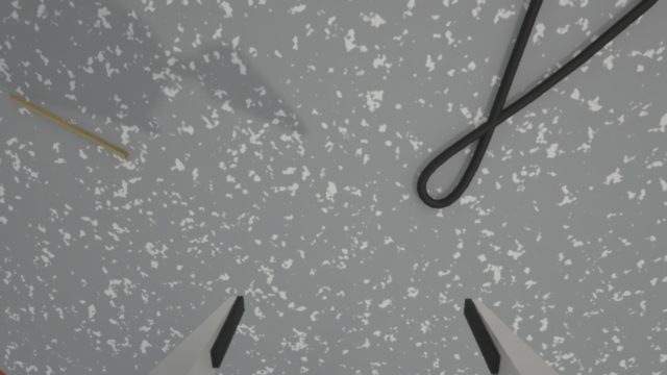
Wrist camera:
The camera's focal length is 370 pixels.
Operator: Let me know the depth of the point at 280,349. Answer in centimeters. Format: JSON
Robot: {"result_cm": 27.2}
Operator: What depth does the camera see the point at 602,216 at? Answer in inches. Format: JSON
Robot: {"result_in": 8.8}
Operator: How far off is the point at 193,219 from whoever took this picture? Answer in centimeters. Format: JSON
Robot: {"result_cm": 24.8}
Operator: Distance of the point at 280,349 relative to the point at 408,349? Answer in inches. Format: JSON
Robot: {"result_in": 3.6}
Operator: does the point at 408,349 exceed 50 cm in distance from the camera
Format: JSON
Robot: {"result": false}
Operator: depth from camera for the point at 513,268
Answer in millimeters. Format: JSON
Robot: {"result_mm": 238}
